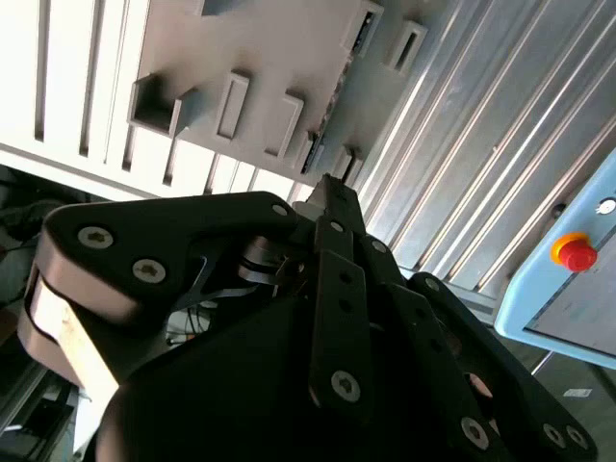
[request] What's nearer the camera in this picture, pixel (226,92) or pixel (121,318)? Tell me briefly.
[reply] Pixel (121,318) is closest.
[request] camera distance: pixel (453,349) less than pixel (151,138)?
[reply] Yes.
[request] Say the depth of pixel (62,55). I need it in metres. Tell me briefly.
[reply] The camera is 0.31 meters from pixel (62,55).
